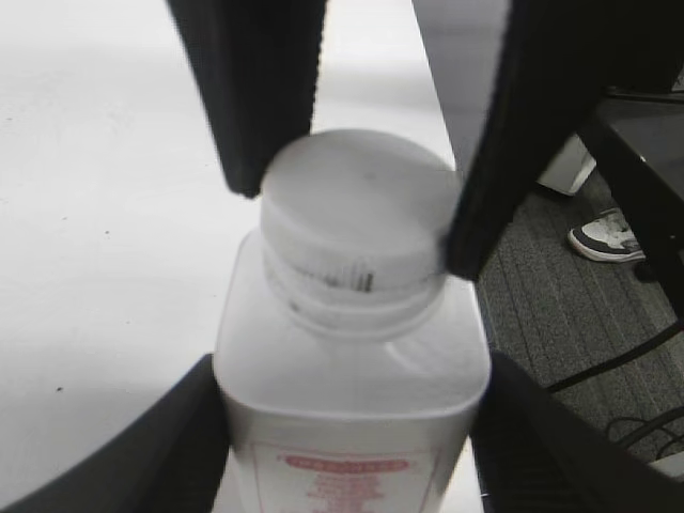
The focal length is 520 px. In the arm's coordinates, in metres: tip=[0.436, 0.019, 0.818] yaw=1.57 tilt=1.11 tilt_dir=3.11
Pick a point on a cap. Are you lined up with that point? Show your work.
Cap: pixel (359, 203)
Spot straight below the gripper: (354, 394)
Error right in the picture ≈ -0.003 m
Error up in the picture ≈ 0.013 m
Picture right, in the arm's axes = (cos(yaw), sin(yaw)) = (cos(1.57), sin(1.57)) = (0.001, 1.000)
Picture up, in the arm's axes = (-sin(yaw), cos(yaw)) = (-1.000, 0.001)
Move = error right × picture right + error up × picture up = -0.003 × (0.001, 1.000) + 0.013 × (-1.000, 0.001) = (-0.013, -0.003) m
Target = tip + move = (0.436, 0.019) + (-0.013, -0.003) = (0.423, 0.016) m
Length of the move = √((-0.013)² + (-0.003)²) = 0.013 m
Lined up (within 0.02 m)? 0.013 < 0.02, so yes
